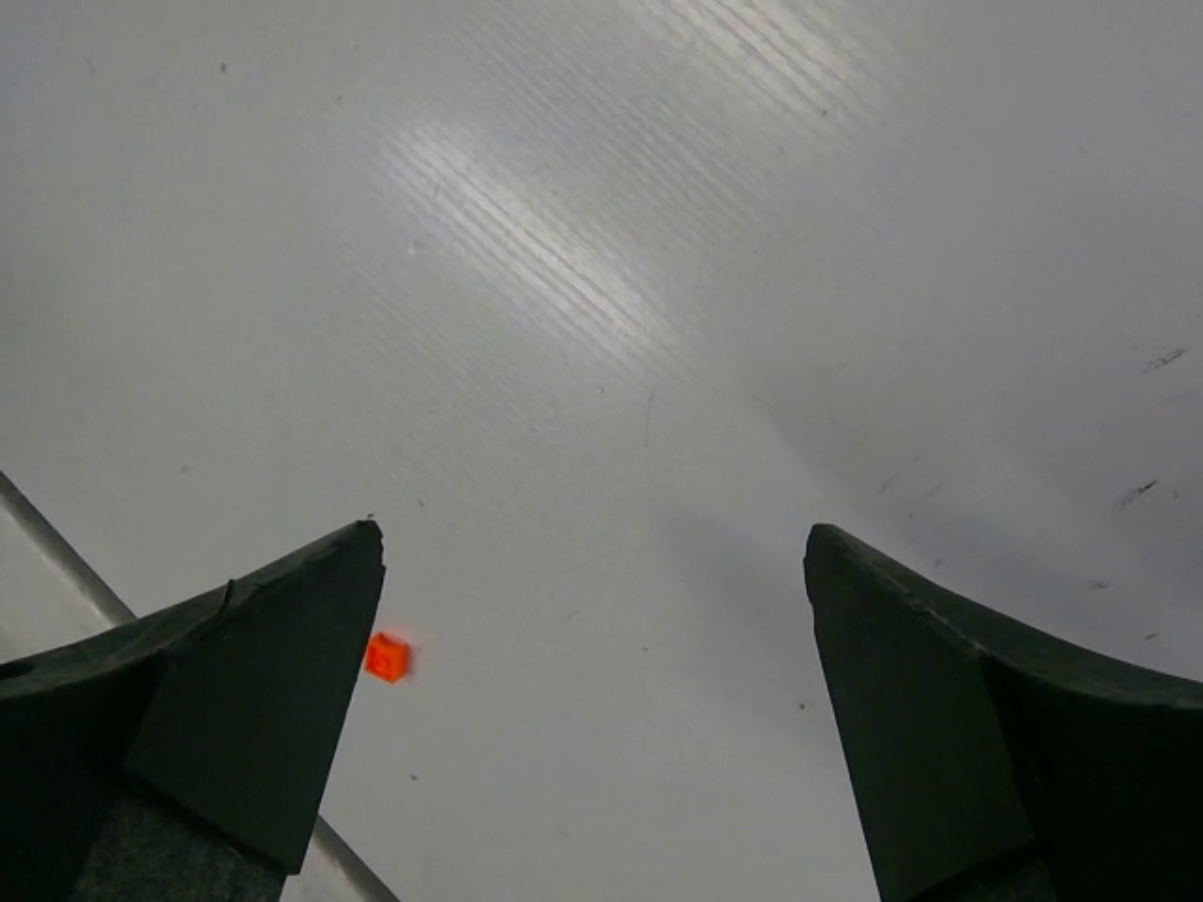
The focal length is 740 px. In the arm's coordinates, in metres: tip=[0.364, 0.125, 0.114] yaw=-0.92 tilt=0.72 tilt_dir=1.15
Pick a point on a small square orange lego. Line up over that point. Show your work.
Small square orange lego: pixel (386, 662)
Where the gripper would land: (724, 429)
Error right in the picture: about -0.144 m
Error up in the picture: about -0.117 m
Picture right, in the arm's axes = (cos(yaw), sin(yaw)) = (cos(-0.92), sin(-0.92)) = (0.606, -0.796)
Picture up, in the arm's axes = (-sin(yaw), cos(yaw)) = (0.796, 0.606)
Move = error right * picture right + error up * picture up = -0.144 * (0.606, -0.796) + (-0.117) * (0.796, 0.606) = (-0.180, 0.044) m
Target = tip + move = (0.364, 0.125) + (-0.180, 0.044) = (0.184, 0.169) m
Distance to move = sqrt((-0.180)^2 + 0.044^2) = 0.185 m
Lined up before moving (within 0.02 m)? 0.185 >= 0.02, so no
